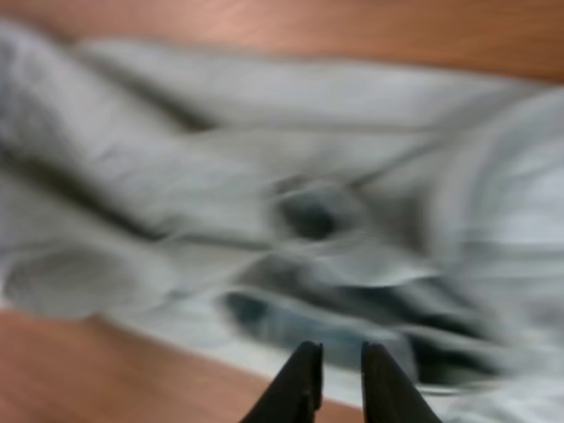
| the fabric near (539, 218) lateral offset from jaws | right: 8 centimeters |
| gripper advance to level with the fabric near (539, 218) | 7 centimeters |
